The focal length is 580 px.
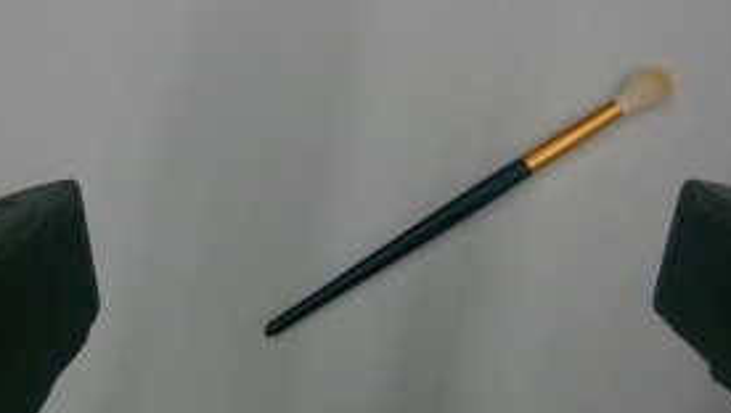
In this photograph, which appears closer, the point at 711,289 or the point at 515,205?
the point at 711,289

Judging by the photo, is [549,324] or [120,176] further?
[120,176]

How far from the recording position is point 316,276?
8.40 inches

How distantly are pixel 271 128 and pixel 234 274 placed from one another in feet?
0.189

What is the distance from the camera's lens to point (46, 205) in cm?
6.8

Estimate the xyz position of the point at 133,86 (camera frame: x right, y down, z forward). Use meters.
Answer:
(-0.095, -0.049, 0.231)

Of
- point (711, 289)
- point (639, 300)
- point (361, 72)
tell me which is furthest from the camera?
point (361, 72)

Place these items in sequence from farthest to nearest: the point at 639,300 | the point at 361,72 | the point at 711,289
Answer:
the point at 361,72 → the point at 639,300 → the point at 711,289

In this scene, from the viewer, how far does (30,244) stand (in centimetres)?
6.5

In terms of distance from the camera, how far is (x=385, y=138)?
8.43 inches

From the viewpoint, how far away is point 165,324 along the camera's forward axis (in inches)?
8.67

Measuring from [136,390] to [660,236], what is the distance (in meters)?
0.200

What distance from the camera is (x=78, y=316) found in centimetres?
7.3

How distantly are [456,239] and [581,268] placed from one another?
43mm

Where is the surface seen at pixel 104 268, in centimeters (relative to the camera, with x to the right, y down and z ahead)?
(-10.6, 2.5, 22.6)

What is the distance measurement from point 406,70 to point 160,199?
0.355 ft

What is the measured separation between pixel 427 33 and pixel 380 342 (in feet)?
0.377

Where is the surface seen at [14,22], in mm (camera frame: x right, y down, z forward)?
(-152, -80, 242)

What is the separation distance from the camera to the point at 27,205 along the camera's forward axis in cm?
6.8

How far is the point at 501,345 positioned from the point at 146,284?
137 millimetres

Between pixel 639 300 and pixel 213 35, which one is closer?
pixel 639 300

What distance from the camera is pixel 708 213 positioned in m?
0.079

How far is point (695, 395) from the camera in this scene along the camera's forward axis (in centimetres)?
19.1
